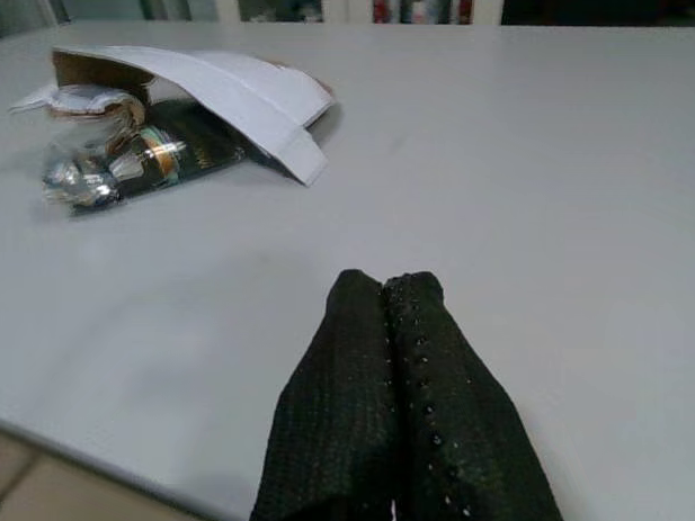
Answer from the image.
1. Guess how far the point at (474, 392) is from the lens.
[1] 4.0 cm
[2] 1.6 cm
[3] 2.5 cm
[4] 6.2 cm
4
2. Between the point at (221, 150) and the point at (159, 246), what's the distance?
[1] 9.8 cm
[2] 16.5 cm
1
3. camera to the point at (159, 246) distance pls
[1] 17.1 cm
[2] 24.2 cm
2
